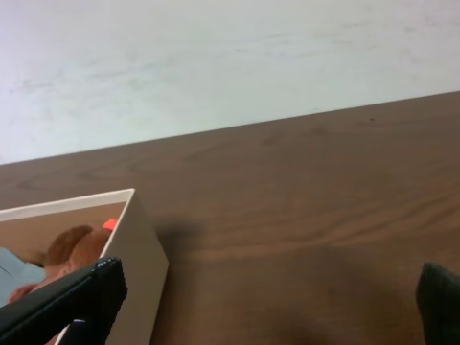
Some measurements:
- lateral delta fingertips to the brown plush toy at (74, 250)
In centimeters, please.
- About 15.3 cm left.
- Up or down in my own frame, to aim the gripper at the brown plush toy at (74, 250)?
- You'd move down.
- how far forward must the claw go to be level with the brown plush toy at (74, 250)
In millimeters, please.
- Something like 123 mm.
